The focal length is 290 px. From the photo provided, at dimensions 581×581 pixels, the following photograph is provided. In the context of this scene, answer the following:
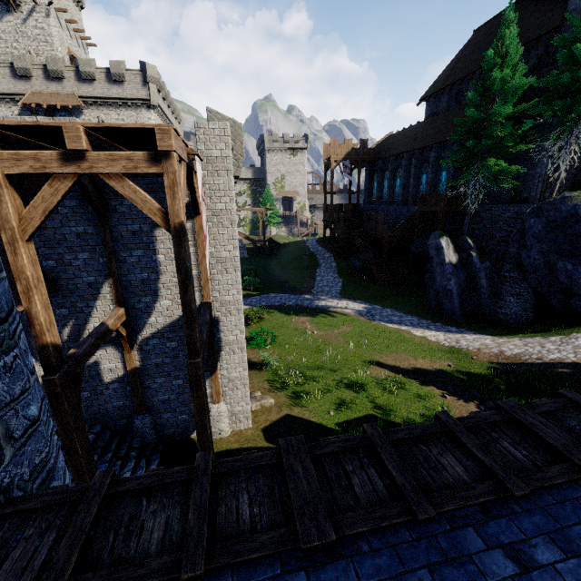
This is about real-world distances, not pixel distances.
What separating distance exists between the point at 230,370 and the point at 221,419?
197 centimetres

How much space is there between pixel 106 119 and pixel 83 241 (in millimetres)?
34110

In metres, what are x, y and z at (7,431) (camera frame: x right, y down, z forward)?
(-2.83, 1.42, 2.91)

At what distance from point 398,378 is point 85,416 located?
1334 cm

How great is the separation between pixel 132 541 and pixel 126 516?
0.27m

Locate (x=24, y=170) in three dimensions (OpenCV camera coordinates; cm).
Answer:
(-428, -194, 468)

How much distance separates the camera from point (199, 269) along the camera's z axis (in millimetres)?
9422

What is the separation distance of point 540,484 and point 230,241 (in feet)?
28.2

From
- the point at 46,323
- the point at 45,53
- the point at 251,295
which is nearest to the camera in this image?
the point at 46,323

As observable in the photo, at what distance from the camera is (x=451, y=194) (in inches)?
944

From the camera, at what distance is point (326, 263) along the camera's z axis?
35.4 meters

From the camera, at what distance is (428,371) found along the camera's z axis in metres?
15.4

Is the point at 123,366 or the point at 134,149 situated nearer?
the point at 134,149

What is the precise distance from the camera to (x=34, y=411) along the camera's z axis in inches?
130

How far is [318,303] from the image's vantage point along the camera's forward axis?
25984 millimetres

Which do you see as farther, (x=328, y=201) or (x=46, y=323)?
(x=328, y=201)

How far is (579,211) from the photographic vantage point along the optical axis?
15.4 metres

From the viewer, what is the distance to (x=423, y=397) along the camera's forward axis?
1312cm

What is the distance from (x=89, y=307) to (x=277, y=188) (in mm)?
65838

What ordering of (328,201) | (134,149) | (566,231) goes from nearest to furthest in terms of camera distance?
(134,149) < (566,231) < (328,201)

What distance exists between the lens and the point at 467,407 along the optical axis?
12.5 meters

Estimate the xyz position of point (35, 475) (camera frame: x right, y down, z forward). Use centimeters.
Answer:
(-285, 206, 325)

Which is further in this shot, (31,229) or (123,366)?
(123,366)
